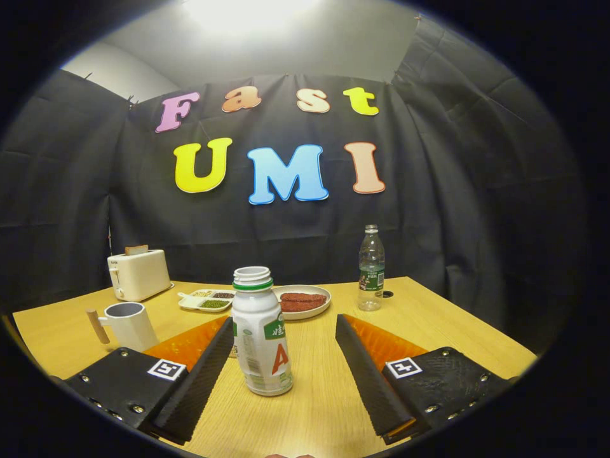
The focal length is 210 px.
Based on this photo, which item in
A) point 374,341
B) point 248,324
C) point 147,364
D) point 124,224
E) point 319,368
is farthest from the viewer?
point 124,224

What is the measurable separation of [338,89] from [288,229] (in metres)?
1.003

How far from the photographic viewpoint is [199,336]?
4.03 inches

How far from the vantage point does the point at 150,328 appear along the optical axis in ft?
0.734

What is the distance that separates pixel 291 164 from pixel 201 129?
56.1 centimetres

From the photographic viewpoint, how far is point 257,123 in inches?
35.97

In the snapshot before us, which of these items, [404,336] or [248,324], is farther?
[404,336]

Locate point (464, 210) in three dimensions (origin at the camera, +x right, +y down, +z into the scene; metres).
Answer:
(0.686, -0.100, 0.697)

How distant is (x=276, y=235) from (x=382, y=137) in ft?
2.630

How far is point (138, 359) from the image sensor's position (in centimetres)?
5.3

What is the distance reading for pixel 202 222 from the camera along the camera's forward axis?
0.875 metres

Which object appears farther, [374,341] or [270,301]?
[270,301]

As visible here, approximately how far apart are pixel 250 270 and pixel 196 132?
3.559ft

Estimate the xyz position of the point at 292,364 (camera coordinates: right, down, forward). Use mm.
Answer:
(-14, 239, 256)

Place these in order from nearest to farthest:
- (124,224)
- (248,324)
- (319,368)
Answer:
(248,324)
(319,368)
(124,224)

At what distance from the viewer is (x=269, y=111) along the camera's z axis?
0.921 meters

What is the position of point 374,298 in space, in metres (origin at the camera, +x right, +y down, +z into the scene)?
(0.169, 0.187, 0.452)

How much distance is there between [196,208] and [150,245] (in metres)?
0.356

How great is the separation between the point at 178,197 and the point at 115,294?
61.6 centimetres

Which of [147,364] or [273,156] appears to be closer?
[147,364]

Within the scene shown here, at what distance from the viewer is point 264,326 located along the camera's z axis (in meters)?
0.174

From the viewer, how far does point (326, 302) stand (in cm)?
46.7

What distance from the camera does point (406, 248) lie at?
35.46 inches
